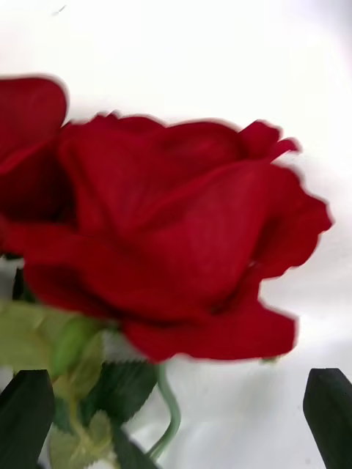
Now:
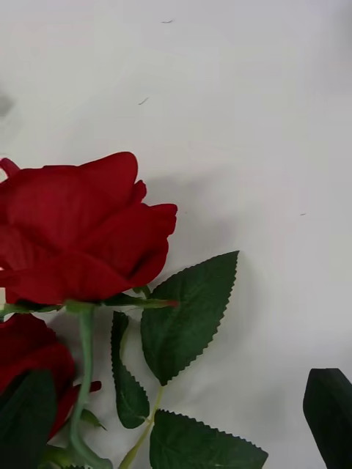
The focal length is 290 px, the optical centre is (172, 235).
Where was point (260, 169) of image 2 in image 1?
[185, 121]
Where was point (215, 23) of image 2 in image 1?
out of view
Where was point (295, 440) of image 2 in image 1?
[182, 410]
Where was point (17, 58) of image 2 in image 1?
out of view
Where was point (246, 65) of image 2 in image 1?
out of view
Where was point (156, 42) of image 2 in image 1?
out of view
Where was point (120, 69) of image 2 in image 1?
out of view
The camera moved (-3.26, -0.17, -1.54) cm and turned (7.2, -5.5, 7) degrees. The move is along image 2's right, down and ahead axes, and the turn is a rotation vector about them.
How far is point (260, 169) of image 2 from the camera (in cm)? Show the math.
Same point in image 1: (185, 121)
Lens distortion: small
With the camera's turn undone = (185, 121) rotated by (-7.2, 5.5, -7) degrees = (201, 158)
Parallax in x = 201 − 260 = -59 px
Pixels from centre = 201 − 172 = 29 px
Depth = (focal length × move right − pixels from centre × move ahead) ÷ parallax = (290 × (-3.26) − 29 × (-1.54)) ÷ (-59) = (-945.4 − (-44.66)) ÷ (-59) = -900.74 ÷ (-59) = 15.3 cm
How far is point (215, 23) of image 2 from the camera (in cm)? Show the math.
Same point in image 1: out of view, so can't triangulate
Depth by eye ≈ 15.6 cm
